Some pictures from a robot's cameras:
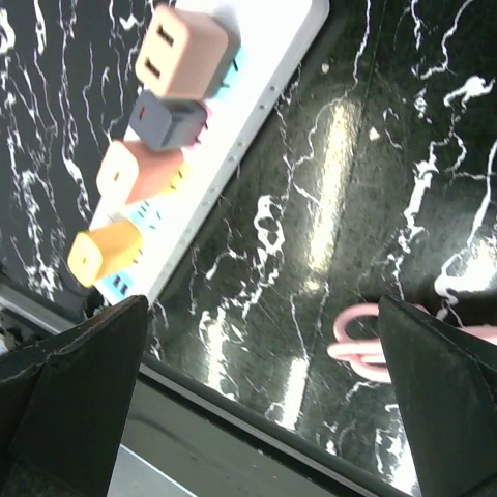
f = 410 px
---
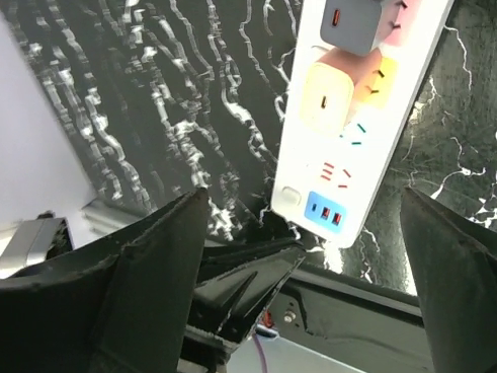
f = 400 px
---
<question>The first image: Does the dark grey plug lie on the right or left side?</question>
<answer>left</answer>
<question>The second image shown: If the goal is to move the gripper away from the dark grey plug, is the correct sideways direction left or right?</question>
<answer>left</answer>
